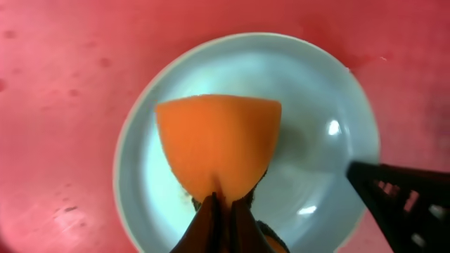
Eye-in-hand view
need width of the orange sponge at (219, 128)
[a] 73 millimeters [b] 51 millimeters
b

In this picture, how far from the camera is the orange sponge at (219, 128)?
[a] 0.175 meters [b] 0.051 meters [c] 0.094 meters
c

